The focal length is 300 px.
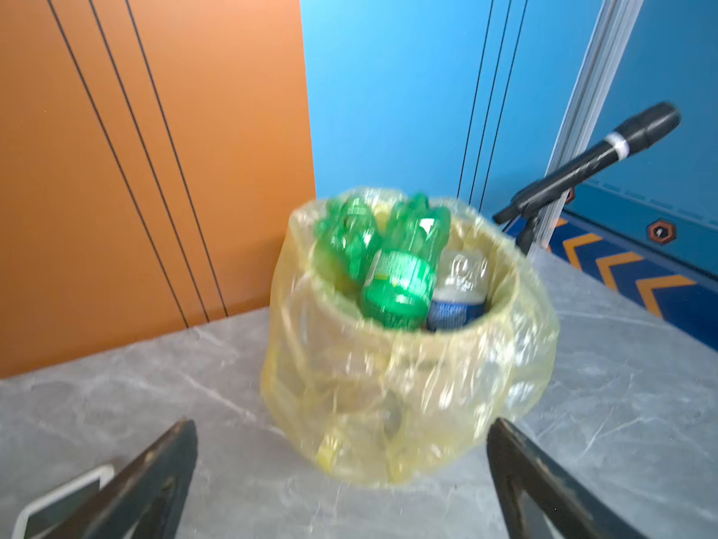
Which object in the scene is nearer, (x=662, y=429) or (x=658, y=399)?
(x=662, y=429)

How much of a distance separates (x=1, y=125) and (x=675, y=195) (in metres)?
1.026

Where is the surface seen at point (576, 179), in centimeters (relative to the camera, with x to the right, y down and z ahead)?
(30.8, -12.0, 44.4)

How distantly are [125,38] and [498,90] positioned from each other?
599mm

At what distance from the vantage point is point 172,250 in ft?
1.588

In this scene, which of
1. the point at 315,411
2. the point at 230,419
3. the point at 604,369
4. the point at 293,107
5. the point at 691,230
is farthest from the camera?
the point at 691,230

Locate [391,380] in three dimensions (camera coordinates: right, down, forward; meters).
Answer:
(0.020, 0.066, 0.194)

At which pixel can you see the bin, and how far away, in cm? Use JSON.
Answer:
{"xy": [388, 396], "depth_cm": 19.4}

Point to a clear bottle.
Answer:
(464, 271)

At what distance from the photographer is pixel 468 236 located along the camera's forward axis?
33.0cm

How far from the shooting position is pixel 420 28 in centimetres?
47.1

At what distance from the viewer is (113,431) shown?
0.402m

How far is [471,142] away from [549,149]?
235mm

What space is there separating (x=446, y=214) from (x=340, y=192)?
30.1 cm

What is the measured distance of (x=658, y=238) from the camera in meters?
0.614

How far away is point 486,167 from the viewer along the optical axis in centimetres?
67.1

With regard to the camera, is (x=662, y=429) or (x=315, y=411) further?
(x=662, y=429)

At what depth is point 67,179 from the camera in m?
0.381

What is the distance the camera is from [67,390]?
448 mm
